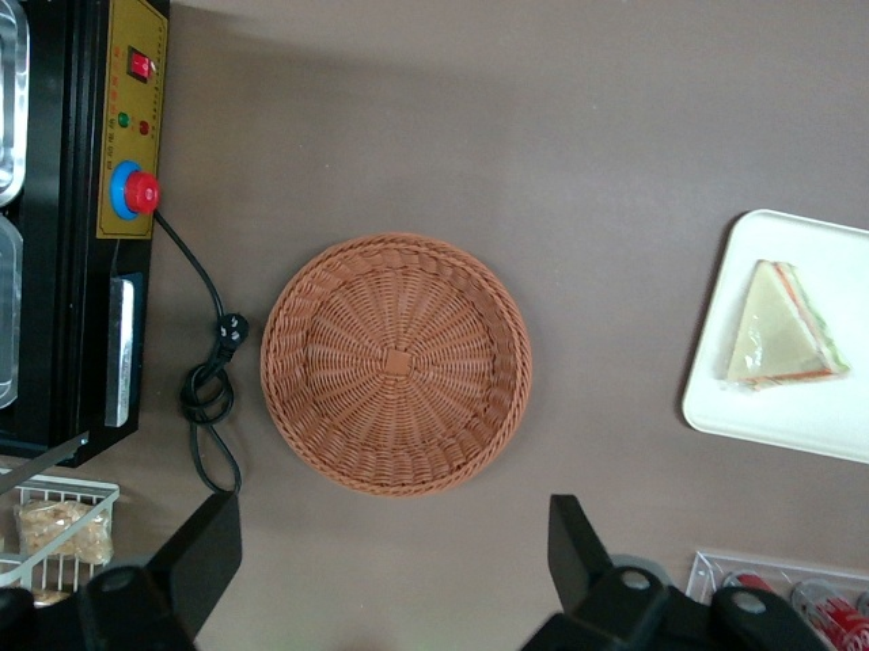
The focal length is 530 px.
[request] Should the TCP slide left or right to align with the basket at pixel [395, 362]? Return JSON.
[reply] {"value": "left"}
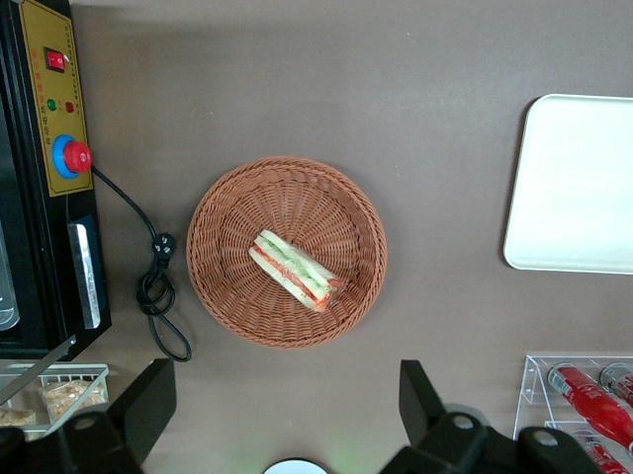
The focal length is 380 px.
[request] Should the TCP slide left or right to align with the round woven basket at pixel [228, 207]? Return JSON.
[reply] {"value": "left"}
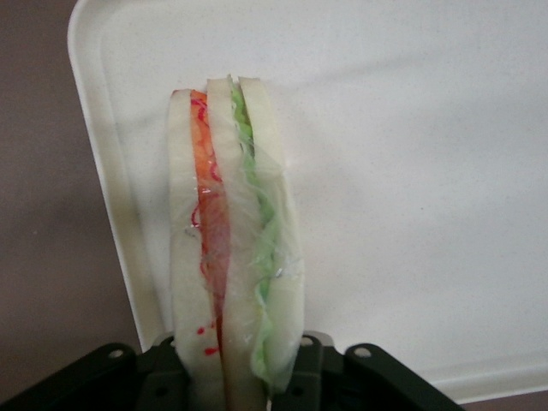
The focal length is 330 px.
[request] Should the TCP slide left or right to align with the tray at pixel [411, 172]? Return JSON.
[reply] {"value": "right"}
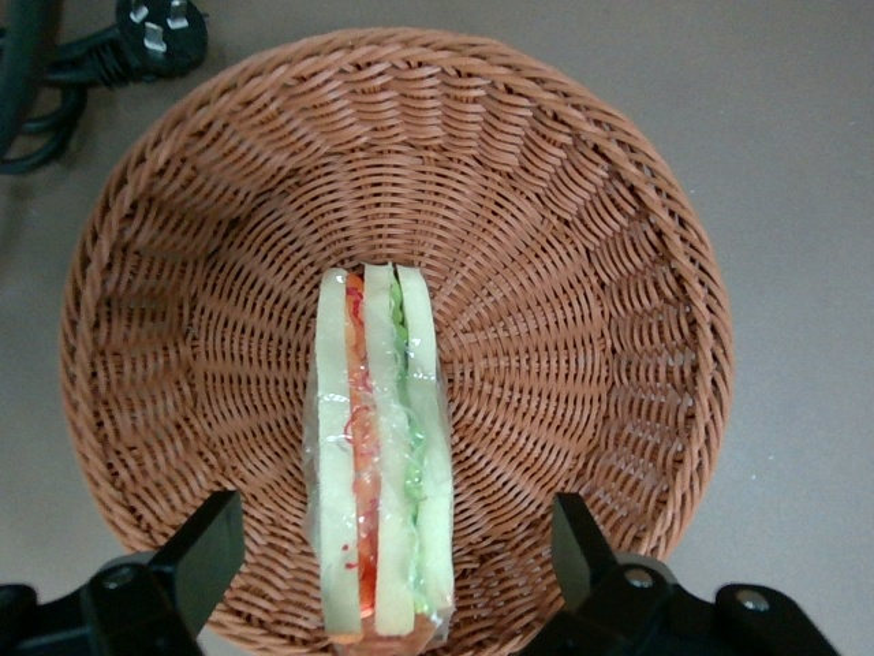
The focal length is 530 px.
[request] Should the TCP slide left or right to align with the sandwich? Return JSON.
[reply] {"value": "left"}
